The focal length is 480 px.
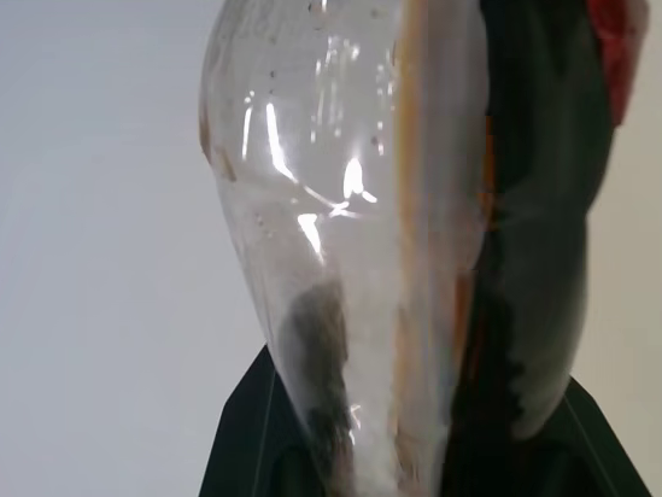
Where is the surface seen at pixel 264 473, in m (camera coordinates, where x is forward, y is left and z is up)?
(0.060, 0.008, -0.029)

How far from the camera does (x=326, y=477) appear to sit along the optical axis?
6.4 centimetres

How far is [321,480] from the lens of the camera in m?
0.063

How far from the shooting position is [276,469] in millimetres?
60

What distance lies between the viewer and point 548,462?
0.066 meters

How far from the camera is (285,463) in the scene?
0.061 m

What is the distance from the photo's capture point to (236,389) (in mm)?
72

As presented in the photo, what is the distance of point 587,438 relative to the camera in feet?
0.213

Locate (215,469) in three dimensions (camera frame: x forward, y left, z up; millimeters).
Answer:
(61, 15, -28)

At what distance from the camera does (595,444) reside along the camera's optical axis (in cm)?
6.4

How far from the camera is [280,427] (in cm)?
6.4
